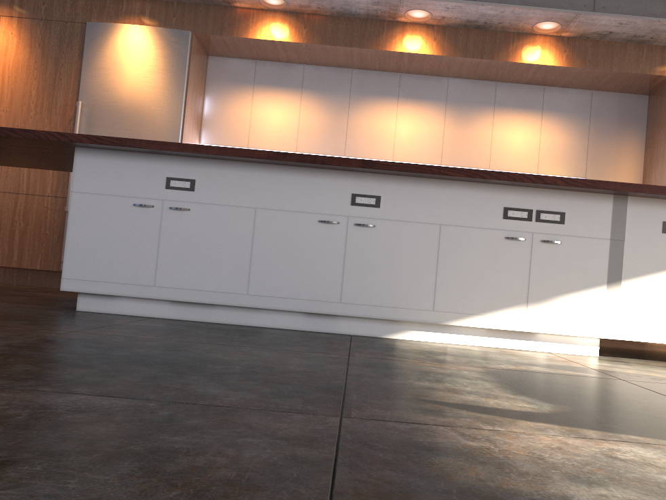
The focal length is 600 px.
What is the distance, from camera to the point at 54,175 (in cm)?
562

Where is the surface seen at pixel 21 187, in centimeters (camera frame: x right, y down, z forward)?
(-281, -56, 563)

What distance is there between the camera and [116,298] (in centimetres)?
346

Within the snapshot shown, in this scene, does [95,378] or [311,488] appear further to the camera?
[95,378]

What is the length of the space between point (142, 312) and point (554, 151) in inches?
172

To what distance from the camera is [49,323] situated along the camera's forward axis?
269cm

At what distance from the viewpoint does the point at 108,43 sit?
561 cm

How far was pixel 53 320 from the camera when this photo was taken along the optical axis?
2.85 meters

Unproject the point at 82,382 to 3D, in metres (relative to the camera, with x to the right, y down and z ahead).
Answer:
(-0.60, 0.32, 1.47)

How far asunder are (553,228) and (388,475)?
269cm

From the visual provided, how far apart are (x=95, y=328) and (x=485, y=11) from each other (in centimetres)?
418

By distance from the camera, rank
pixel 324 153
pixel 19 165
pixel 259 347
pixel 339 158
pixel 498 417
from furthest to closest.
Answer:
pixel 324 153 → pixel 19 165 → pixel 339 158 → pixel 259 347 → pixel 498 417

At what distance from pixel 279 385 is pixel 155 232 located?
6.62 feet

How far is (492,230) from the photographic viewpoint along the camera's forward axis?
3.33m

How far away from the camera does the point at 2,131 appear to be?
335 centimetres

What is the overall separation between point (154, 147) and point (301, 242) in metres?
0.94

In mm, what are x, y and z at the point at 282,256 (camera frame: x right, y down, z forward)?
(-281, 37, 3373)

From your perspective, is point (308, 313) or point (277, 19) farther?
point (277, 19)

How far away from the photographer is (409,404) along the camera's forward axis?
59.4 inches

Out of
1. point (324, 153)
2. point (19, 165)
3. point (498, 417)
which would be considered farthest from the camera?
point (324, 153)

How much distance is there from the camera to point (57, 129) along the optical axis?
5646mm

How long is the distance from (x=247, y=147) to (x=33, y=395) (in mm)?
5018

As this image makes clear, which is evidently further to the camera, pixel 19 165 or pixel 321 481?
pixel 19 165
